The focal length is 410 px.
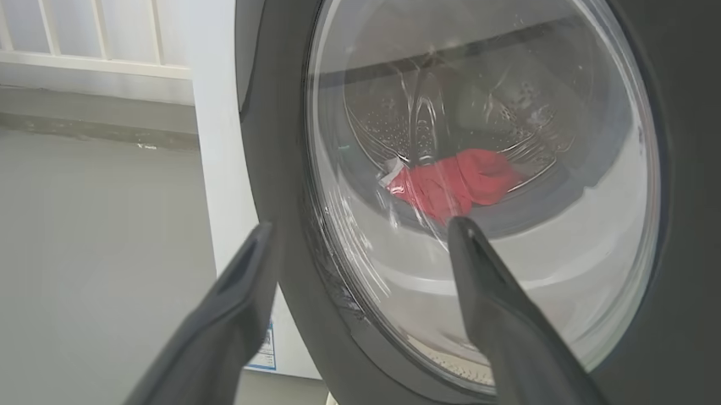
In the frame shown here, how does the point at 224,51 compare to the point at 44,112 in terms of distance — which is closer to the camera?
the point at 224,51

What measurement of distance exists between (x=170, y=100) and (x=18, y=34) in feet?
1.647

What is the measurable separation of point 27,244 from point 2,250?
0.043 meters

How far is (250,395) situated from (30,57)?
136.2 cm

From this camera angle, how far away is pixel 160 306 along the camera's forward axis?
765 mm

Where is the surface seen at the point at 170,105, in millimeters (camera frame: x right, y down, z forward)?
(-637, -328, 1409)

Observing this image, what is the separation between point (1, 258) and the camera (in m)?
0.855

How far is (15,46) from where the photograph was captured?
1334mm

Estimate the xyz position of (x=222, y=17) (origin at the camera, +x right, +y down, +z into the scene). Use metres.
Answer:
(-0.129, -0.173, 0.385)

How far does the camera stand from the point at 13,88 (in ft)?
4.762

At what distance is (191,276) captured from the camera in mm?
832

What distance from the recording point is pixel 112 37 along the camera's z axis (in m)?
1.293

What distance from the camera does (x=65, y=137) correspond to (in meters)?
1.335

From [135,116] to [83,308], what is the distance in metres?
0.769

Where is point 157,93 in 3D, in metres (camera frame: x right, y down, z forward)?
(-0.678, -0.367, 1.404)

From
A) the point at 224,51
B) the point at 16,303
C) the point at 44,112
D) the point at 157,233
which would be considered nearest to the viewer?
the point at 224,51

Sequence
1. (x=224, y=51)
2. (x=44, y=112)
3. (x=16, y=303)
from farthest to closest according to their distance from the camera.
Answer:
(x=44, y=112) > (x=16, y=303) > (x=224, y=51)

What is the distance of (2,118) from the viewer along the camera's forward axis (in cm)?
132.3

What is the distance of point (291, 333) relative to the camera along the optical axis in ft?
1.873

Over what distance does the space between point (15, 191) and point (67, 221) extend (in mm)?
232

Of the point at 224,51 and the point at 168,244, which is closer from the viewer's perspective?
the point at 224,51

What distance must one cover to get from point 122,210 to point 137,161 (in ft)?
0.859

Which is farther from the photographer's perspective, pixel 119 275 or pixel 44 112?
pixel 44 112
